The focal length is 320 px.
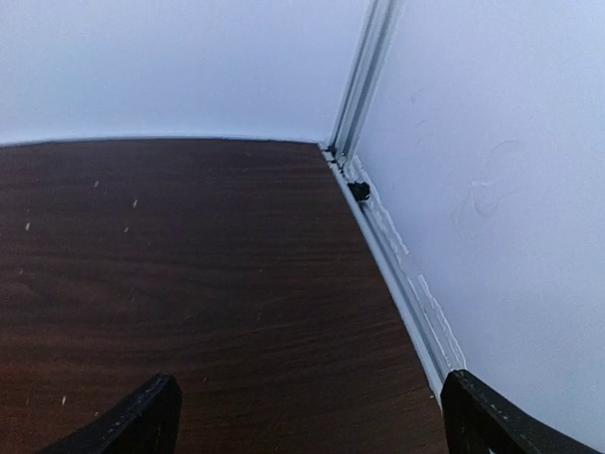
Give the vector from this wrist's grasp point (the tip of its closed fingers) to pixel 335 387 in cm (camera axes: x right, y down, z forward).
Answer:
(1.7, 5.4, 10.2)

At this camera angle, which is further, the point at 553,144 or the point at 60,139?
the point at 60,139

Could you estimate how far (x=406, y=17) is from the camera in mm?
323

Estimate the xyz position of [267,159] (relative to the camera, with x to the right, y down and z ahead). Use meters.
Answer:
(-0.048, -0.078, 0.381)

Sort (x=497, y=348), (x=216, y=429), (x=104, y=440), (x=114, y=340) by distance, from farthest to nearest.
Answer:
(x=497, y=348) > (x=114, y=340) > (x=216, y=429) > (x=104, y=440)

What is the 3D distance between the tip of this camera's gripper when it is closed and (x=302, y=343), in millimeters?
126

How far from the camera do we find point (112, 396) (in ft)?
0.498

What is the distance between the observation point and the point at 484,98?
226 mm

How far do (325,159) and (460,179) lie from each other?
19.5 cm

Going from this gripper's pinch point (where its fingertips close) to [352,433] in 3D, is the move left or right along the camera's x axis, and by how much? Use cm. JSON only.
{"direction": "right", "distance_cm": 2.7}

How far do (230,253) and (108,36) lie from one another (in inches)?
11.95

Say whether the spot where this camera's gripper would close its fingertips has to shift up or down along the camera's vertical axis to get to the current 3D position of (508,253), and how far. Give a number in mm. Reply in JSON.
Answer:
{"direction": "up", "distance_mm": 33}

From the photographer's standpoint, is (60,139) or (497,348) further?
(60,139)

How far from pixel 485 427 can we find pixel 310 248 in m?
0.229

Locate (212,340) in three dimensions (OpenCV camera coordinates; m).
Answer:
(-0.064, 0.078, 0.200)

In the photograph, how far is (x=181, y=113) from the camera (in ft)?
1.265

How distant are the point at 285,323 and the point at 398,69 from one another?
31.6 cm

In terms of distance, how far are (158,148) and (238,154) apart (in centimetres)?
10.0

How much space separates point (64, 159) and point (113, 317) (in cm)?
23.3

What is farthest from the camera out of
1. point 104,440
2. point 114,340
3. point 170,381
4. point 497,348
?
point 497,348

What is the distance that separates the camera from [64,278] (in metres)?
0.199

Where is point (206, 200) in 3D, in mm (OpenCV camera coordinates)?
(-98, -23, 301)

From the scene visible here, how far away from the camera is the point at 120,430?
57 millimetres

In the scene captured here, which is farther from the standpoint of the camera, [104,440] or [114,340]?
[114,340]

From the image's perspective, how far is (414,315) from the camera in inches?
10.11

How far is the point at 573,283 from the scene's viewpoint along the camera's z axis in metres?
0.151

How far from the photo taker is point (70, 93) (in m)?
0.313
